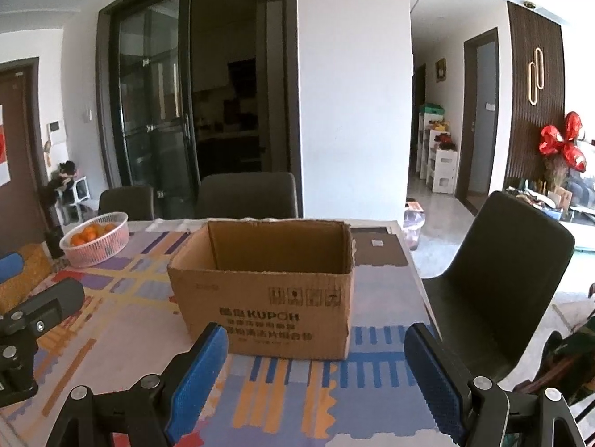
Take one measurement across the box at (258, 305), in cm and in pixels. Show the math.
Physical span ≈ 20.2 cm
Opposite edges: (257, 355), (262, 221)
Apparent span = √((262 - 257)² + (355 - 221)²) = 134 px
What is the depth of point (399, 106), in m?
1.260
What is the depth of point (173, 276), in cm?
31.0
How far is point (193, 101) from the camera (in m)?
1.502
